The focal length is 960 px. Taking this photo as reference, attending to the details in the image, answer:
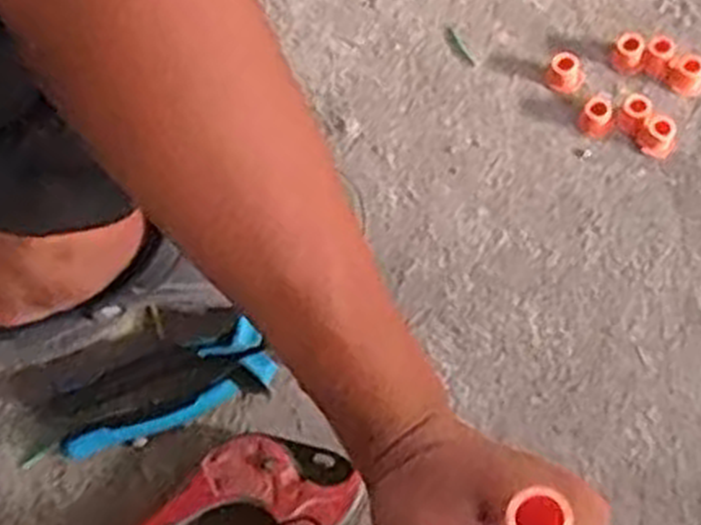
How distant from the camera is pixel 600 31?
2.642ft

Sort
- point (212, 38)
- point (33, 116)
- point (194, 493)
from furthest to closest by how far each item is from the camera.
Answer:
point (194, 493)
point (33, 116)
point (212, 38)

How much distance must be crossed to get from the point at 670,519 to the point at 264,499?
26.4cm

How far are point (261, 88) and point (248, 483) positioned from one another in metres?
0.356

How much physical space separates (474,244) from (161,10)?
434mm

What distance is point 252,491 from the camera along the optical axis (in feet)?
2.055

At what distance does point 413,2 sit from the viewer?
84.2cm

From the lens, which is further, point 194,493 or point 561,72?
point 561,72

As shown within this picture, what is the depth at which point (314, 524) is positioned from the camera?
61.3 cm

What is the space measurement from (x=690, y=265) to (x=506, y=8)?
282 mm

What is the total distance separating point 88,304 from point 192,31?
37.0 cm

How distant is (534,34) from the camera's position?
81.2 centimetres

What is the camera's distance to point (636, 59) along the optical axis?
779mm

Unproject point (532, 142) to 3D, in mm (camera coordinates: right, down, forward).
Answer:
(145, -96, 758)

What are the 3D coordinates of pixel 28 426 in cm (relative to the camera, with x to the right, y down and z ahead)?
(-22.3, 11.5, 68.9)

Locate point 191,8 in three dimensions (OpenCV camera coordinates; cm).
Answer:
(-5.2, -8.4, 32.6)

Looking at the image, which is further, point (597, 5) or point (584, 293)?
point (597, 5)

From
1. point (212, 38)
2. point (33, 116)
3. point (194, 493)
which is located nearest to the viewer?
point (212, 38)

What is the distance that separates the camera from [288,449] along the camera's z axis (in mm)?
640

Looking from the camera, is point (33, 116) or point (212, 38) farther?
point (33, 116)

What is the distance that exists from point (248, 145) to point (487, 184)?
428 millimetres

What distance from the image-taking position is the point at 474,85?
0.791 metres

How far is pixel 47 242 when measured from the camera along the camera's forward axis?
61.2 centimetres
